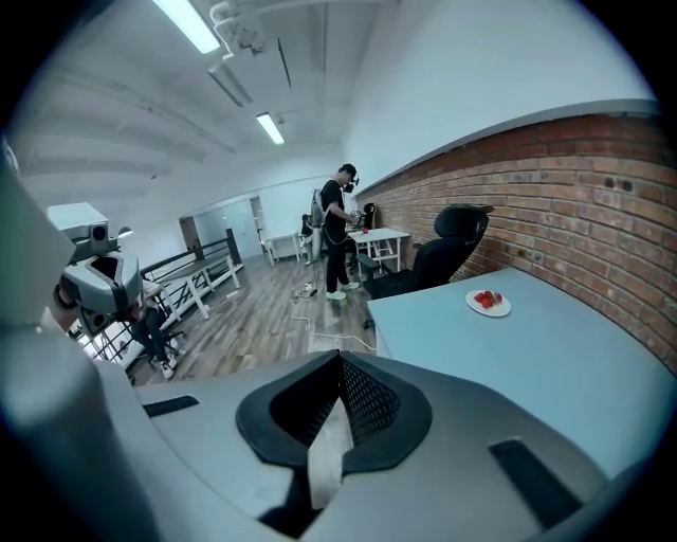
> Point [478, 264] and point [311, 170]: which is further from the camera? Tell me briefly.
Probably point [311, 170].
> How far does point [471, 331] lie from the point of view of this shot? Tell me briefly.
Roughly 1.1 feet from the viewpoint.
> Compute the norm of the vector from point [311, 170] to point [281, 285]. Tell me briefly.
Approximately 10.2 feet.
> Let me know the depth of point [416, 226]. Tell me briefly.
Maybe 4.9 feet.
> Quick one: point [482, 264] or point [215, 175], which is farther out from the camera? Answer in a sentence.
Point [215, 175] is more distant.
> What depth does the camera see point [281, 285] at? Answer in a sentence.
The camera is 9.0 feet from point [281, 285].
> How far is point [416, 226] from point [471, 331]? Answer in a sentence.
That's roughly 4.5 feet.
